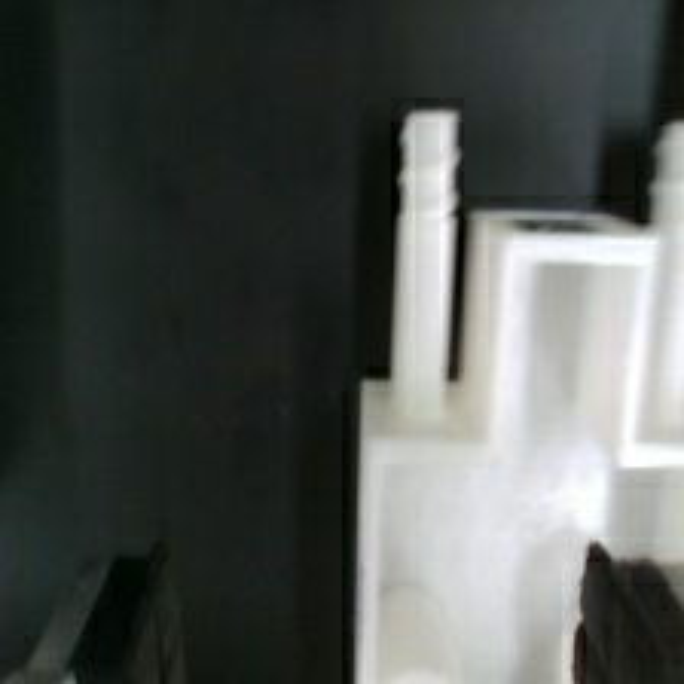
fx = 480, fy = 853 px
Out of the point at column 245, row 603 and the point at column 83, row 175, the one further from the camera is the point at column 245, row 603.
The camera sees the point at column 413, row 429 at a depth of 13.3 centimetres.
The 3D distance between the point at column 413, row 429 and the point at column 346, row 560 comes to 4.1 centimetres.
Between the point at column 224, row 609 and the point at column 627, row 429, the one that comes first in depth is the point at column 627, row 429.
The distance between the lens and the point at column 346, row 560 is 15.8 centimetres.
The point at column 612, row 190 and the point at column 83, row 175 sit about 15.4 centimetres from each other.
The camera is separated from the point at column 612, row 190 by 14.4 centimetres.
